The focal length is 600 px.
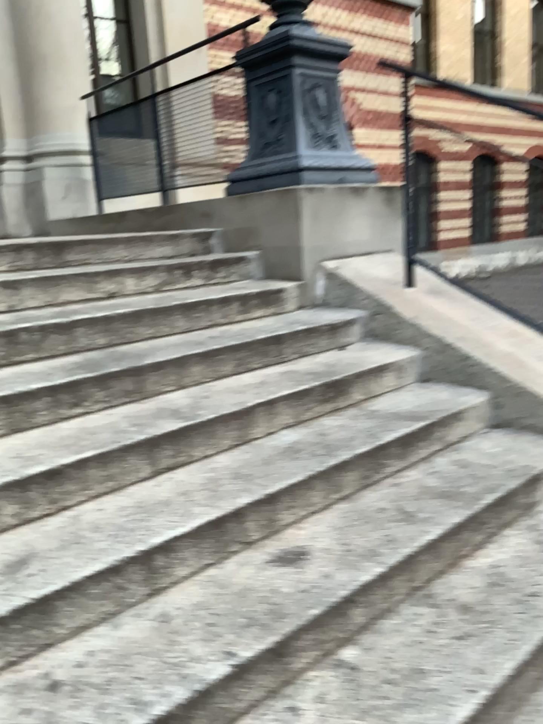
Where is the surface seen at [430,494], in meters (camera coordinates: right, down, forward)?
(0.51, 0.45, 1.93)

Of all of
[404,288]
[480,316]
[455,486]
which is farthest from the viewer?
[404,288]

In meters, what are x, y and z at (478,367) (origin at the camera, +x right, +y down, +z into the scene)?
(0.85, 0.06, 2.49)

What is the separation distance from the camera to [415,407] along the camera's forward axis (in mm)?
2295

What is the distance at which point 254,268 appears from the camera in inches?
123

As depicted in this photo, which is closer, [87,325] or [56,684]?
[56,684]

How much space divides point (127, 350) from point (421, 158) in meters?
1.65

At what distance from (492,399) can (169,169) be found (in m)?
2.93

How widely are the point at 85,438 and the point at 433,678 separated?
1106mm

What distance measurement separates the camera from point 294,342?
2615 mm

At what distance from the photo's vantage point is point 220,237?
333cm

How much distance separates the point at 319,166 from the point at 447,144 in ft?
2.35

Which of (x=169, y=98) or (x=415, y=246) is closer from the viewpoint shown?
(x=415, y=246)

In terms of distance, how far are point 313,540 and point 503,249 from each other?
1598 mm

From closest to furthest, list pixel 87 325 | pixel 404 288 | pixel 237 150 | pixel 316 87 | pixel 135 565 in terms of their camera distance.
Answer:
pixel 135 565 → pixel 87 325 → pixel 404 288 → pixel 316 87 → pixel 237 150

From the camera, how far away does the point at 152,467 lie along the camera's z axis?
1.80m

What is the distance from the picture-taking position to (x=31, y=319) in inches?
88.4

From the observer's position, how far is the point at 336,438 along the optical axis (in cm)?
208

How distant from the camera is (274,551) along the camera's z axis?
1.63 meters

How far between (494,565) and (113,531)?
1.09m

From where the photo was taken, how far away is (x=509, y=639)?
1.46 m

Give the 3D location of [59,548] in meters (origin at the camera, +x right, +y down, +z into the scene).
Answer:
(-0.50, 0.46, 1.44)

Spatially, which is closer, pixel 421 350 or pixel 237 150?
pixel 421 350
